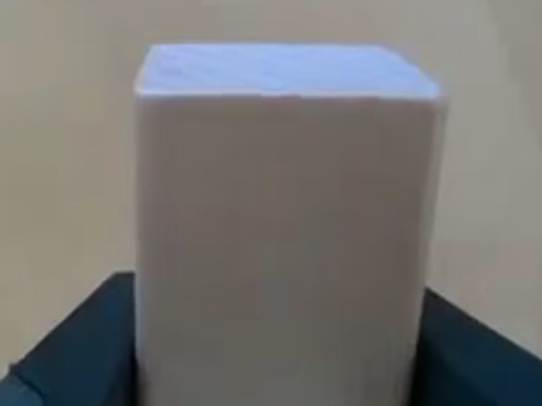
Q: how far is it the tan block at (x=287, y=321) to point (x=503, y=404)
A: 0.021 m
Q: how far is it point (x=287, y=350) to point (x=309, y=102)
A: 0.025 m
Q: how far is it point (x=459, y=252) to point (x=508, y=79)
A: 0.044 m
